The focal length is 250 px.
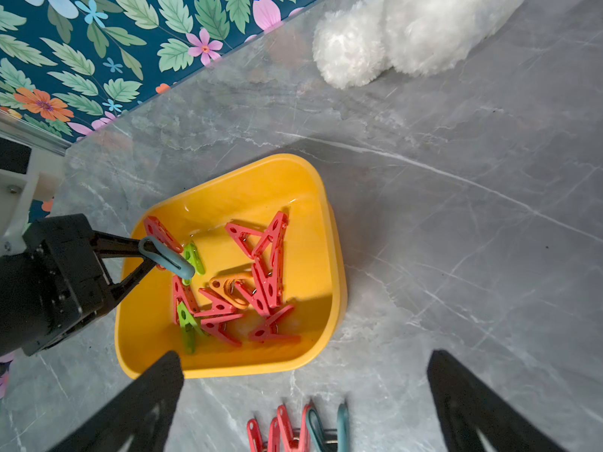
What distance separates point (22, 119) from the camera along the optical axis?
0.522m

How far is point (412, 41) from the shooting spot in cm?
15.7

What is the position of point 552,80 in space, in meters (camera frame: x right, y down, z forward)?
(0.209, -0.114, 0.211)

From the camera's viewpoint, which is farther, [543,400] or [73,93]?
[73,93]

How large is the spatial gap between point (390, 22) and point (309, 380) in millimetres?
268

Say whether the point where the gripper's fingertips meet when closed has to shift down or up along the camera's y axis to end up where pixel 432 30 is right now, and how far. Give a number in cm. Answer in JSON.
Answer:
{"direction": "up", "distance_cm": 15.7}

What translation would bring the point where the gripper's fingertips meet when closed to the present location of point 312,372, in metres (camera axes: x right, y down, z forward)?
(0.011, 0.076, 0.139)

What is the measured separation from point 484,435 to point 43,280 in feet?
0.731

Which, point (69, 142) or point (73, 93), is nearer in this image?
point (73, 93)

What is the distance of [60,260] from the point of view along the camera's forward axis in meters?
0.149

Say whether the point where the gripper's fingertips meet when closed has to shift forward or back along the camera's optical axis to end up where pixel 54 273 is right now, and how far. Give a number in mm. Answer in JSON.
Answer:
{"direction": "forward", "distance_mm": 54}

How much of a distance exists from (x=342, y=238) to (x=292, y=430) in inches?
6.58

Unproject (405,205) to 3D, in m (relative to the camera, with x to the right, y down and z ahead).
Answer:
(0.096, -0.018, 0.236)

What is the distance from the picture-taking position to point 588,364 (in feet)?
0.546

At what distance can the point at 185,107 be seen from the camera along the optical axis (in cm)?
42.1

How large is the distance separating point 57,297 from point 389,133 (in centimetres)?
29.0

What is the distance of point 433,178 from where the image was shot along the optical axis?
9.11 inches

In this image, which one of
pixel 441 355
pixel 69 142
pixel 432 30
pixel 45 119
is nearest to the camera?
pixel 441 355

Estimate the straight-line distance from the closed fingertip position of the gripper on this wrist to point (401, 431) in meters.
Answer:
0.161

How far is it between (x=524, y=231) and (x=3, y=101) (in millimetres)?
842

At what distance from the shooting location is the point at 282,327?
0.253 m

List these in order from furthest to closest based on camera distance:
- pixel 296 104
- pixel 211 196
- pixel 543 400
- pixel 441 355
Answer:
pixel 296 104 → pixel 211 196 → pixel 543 400 → pixel 441 355

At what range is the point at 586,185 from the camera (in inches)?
7.35

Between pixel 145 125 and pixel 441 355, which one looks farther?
pixel 145 125

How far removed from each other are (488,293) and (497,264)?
2.2 centimetres

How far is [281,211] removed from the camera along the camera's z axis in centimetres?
28.5

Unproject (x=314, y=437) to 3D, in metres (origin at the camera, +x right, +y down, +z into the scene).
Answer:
(0.010, 0.158, 0.207)
